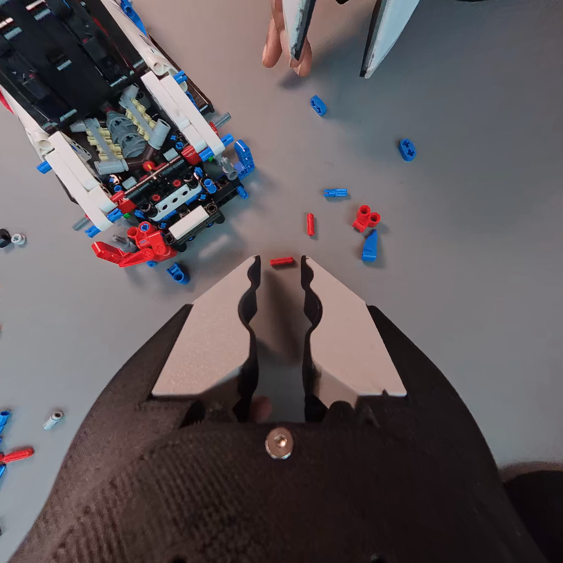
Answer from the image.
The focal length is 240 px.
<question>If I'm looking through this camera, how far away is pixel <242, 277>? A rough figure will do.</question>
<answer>11 centimetres</answer>
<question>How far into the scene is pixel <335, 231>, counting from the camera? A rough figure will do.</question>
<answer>16 centimetres</answer>
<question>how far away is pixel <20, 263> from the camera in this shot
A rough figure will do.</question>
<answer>18 centimetres</answer>
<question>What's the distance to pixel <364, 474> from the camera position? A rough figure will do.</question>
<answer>5 centimetres</answer>
